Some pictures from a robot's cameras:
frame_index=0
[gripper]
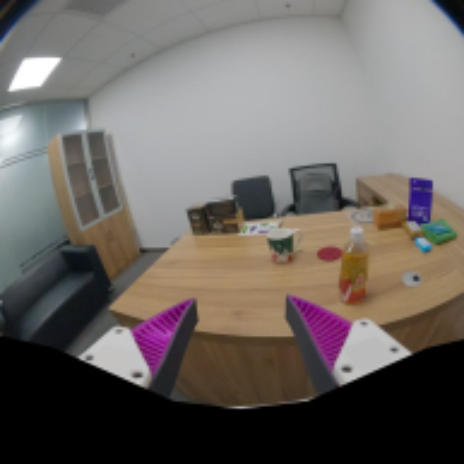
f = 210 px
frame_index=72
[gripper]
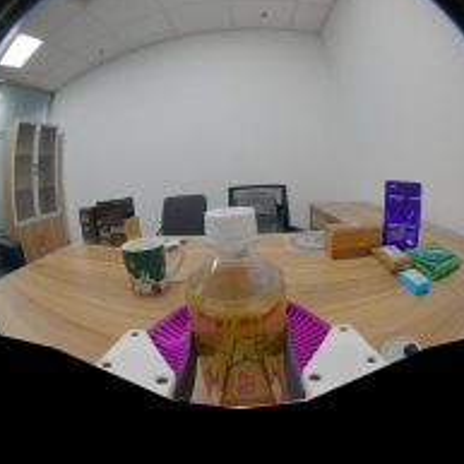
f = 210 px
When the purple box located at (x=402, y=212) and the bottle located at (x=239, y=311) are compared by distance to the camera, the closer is the bottle.
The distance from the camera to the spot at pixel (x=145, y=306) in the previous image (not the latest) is 607 mm.
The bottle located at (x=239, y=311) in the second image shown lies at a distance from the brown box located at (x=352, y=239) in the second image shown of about 472 mm.
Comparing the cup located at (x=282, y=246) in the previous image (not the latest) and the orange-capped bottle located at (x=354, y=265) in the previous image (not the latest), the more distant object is the cup.
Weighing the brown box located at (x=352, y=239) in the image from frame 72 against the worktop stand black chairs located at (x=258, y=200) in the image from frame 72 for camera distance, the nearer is the brown box.
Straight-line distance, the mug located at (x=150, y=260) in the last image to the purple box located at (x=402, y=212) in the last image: 623 mm.
